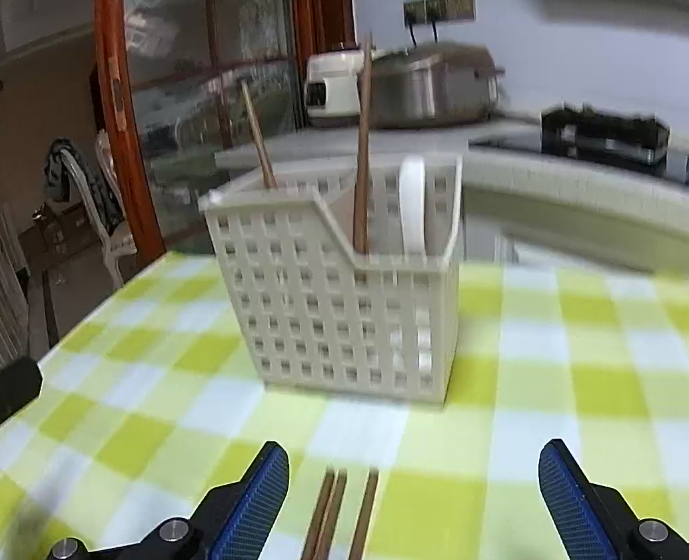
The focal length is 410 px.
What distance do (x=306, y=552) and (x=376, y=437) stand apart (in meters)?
0.090

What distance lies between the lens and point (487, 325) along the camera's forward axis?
13.33 inches

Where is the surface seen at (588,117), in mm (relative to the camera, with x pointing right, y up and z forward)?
(401, 302, 583)

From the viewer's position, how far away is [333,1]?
4.134 feet

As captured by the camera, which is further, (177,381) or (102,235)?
(102,235)

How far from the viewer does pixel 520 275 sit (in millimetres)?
412

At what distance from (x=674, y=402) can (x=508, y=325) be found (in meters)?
0.157

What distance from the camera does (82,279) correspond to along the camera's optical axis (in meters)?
3.179

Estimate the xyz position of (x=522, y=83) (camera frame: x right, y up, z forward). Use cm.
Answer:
(45.5, 56.0, 96.6)

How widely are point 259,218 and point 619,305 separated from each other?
332 millimetres

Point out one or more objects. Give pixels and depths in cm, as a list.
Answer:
- yellow-checked tablecloth (612, 385): 24.7 cm
- white spoon (413, 205): 25.5 cm
- white perforated utensil basket (338, 298): 24.1 cm

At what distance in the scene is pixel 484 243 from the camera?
1.967 feet

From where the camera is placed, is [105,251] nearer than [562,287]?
No

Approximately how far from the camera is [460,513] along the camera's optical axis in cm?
18.7

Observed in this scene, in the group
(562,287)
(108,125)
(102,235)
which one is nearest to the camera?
(562,287)

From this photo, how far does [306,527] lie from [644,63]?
109.8 cm

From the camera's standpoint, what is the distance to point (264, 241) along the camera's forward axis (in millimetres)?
241

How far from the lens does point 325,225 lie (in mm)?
220
